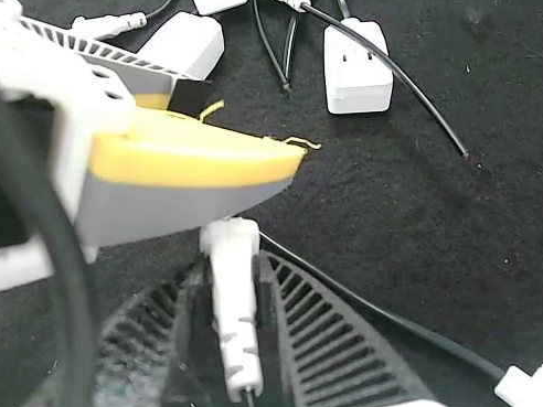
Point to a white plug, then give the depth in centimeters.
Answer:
(231,295), 11.7 centimeters

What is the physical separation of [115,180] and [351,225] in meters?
0.13

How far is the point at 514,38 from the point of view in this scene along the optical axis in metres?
0.26

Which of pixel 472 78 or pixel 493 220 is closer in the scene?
pixel 493 220

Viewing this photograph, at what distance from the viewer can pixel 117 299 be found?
0.20 meters

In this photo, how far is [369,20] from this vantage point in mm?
277

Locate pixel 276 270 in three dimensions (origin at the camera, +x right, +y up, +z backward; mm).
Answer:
(1, -16, -120)

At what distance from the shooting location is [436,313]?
0.19 meters

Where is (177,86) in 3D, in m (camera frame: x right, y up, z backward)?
(-0.028, 0.035, -0.149)

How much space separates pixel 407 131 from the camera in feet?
0.77

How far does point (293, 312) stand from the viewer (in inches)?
4.13

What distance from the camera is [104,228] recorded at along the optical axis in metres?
0.10

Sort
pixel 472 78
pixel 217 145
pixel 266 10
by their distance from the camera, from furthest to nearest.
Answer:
1. pixel 266 10
2. pixel 472 78
3. pixel 217 145

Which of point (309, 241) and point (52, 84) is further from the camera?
point (309, 241)

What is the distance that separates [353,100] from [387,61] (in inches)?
0.89

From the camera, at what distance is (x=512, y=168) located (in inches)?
8.67

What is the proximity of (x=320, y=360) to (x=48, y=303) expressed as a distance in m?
0.15

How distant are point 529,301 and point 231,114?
6.04 inches
